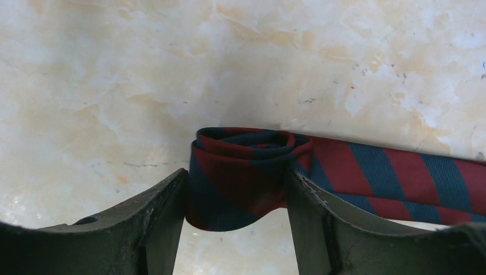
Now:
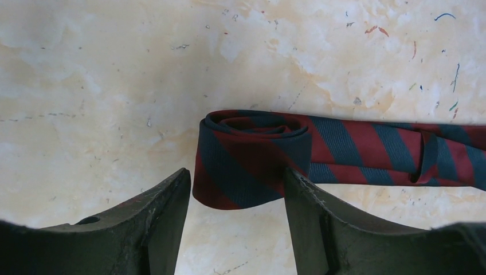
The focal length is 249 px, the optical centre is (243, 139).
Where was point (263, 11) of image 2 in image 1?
[393, 65]
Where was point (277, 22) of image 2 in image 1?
[405, 75]
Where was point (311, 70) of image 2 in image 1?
[434, 124]
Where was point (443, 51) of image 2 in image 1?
out of view
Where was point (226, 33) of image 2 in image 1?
[352, 87]
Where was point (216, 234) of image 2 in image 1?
out of view
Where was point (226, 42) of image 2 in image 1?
[351, 96]
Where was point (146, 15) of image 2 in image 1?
[279, 71]
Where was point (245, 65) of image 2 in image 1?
[367, 119]
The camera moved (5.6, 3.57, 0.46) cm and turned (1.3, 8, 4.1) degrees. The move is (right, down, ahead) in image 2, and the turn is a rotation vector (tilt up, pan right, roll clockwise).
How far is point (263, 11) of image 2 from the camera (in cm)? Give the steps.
Same point in image 1: (393, 65)
Lens distortion: small
With the camera's turn undone = (393, 65) rotated by (-1.3, -8, -4.1) degrees = (343, 67)
Shift in x = 343 - 263 = 80 px
Pixels from centre = 343 - 243 = 100 px
Depth = (focal length * move right - pixels from centre * move ahead) / shift = (249 * 5.6 - 100 * 0.46) / 80 = (1394.4 - 46) / 80 = 1348.4 / 80 = 16.9 cm
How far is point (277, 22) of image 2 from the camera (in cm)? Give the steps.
Same point in image 1: (405, 75)
Lens distortion: small
With the camera's turn undone = (405, 75) rotated by (-1.3, -8, -4.1) degrees = (354, 76)
Shift in x = 354 - 277 = 77 px
Pixels from centre = 354 - 243 = 111 px
Depth = (focal length * move right - pixels from centre * move ahead) / shift = (249 * 5.6 - 111 * 0.46) / 77 = (1394.4 - 51.06) / 77 = 1343.34 / 77 = 17.4 cm
